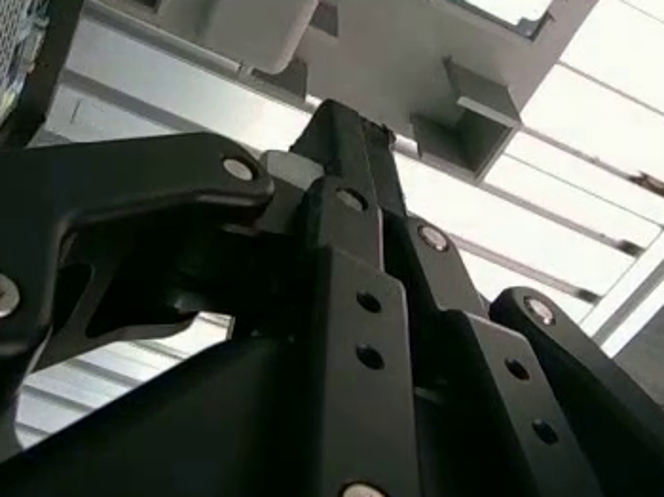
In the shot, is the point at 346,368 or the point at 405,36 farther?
the point at 405,36

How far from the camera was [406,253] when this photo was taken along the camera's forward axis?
12.1 centimetres

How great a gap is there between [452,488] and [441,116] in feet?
1.044

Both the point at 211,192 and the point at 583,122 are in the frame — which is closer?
the point at 211,192

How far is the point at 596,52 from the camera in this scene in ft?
1.206

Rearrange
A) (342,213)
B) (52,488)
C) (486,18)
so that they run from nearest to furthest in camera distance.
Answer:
(52,488)
(342,213)
(486,18)

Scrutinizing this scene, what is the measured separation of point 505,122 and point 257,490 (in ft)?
0.967

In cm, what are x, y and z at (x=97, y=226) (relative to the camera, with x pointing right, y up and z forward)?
(-2.8, 0.3, 9.0)

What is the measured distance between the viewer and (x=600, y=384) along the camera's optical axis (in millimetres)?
109

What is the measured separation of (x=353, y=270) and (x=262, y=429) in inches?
1.08

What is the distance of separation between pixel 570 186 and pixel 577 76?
2.60 inches

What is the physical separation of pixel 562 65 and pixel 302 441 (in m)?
0.341

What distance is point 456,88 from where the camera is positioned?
341 mm

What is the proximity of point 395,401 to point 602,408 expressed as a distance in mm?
41

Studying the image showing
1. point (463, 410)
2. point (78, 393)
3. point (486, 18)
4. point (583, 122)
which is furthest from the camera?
point (78, 393)

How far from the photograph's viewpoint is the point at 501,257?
1.460ft

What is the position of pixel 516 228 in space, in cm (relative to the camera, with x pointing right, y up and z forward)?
(10.5, 1.2, 43.2)

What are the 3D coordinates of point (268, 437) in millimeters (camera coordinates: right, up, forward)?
(-6, -19, 77)

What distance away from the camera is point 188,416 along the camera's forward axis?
0.245ft

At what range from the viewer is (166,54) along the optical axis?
1.203 feet

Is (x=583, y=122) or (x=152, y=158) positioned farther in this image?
(x=583, y=122)

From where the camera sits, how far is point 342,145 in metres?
0.146

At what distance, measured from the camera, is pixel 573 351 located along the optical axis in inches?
4.47
